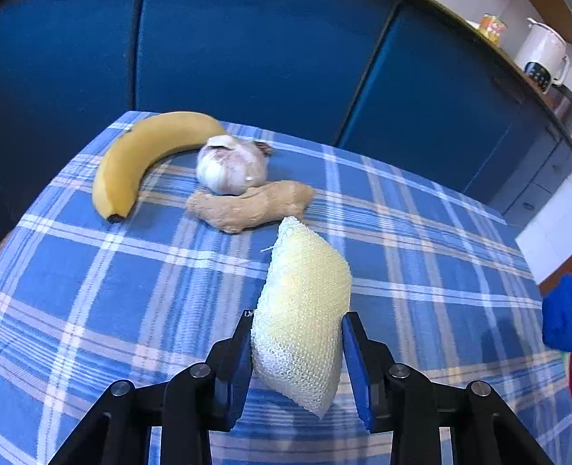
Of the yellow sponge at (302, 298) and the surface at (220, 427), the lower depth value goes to the surface at (220, 427).
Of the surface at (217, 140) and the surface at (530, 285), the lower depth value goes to the surface at (217, 140).
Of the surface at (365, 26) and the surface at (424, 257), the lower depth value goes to the surface at (424, 257).
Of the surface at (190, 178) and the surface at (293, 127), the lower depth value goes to the surface at (190, 178).
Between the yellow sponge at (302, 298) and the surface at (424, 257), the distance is 15.1 centimetres.
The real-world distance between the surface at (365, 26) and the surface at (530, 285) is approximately 44.9 centimetres.
